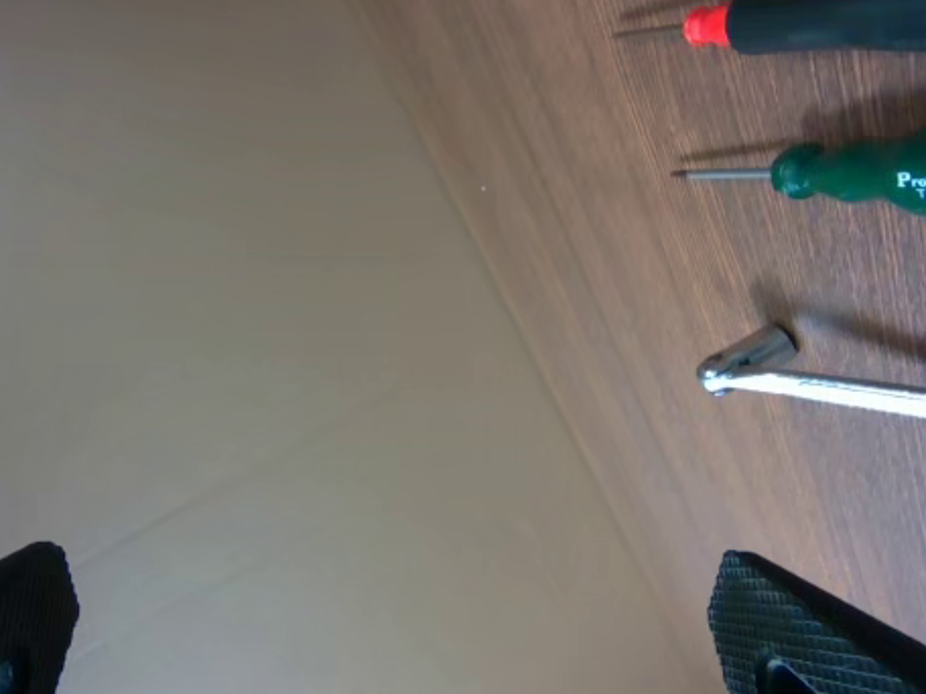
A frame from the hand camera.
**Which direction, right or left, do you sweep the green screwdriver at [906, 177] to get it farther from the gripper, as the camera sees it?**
right

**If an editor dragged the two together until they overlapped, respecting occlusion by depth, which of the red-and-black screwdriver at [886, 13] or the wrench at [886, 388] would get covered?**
the wrench

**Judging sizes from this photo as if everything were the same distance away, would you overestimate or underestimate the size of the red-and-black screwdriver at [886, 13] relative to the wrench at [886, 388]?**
overestimate

